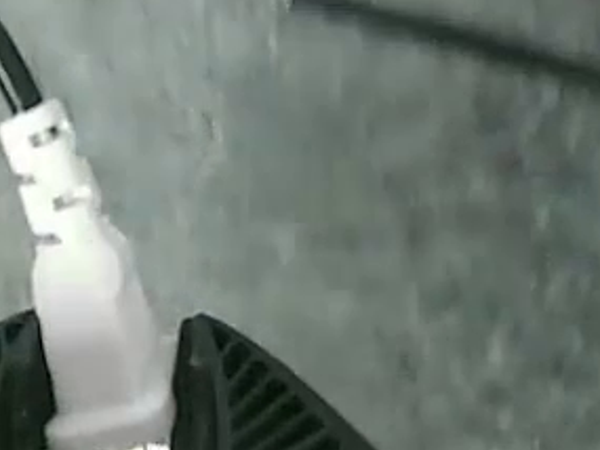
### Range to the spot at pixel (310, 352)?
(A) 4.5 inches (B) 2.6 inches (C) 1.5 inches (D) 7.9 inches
D

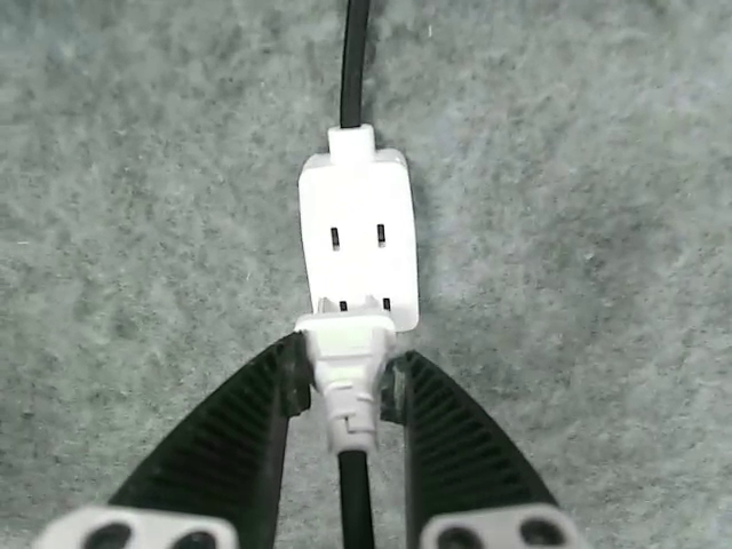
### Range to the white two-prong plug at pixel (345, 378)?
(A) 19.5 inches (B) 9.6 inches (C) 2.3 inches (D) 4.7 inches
D

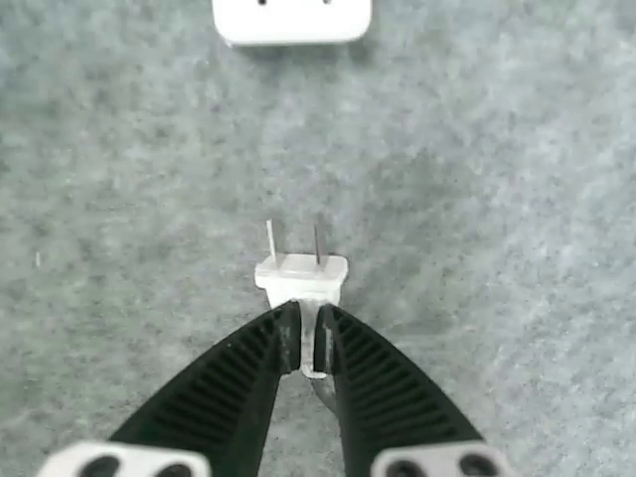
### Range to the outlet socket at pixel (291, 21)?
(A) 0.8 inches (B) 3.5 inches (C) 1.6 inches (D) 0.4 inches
B

